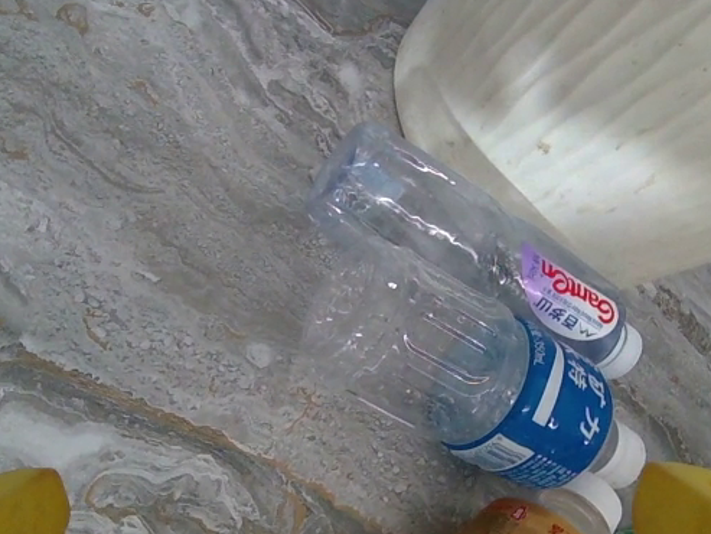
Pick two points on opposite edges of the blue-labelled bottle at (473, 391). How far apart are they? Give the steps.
True size ≈ 5.7 cm
Edges: (444, 444), (514, 318)
Apparent size = √((514 - 444)² + (444 - 318)²) = 144 px
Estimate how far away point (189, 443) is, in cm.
20.4
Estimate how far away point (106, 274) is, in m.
0.211
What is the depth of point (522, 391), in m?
0.211
